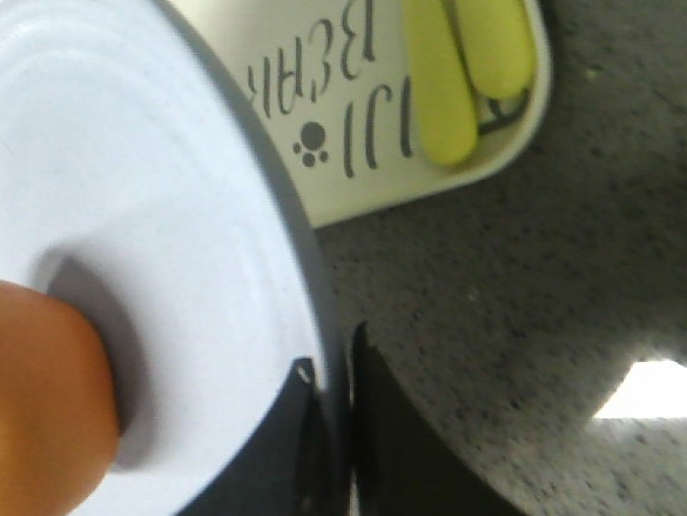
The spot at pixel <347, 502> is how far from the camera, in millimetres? I'd estimate 104 millimetres.
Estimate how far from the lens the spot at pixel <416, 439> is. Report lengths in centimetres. Looks like 8 centimetres.
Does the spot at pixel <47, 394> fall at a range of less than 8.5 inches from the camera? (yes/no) yes
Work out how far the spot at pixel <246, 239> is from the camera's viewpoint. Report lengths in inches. 5 inches.
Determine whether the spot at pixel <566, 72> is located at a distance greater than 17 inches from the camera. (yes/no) no
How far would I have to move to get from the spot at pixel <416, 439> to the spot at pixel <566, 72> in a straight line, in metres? About 0.14 metres, straight-line.
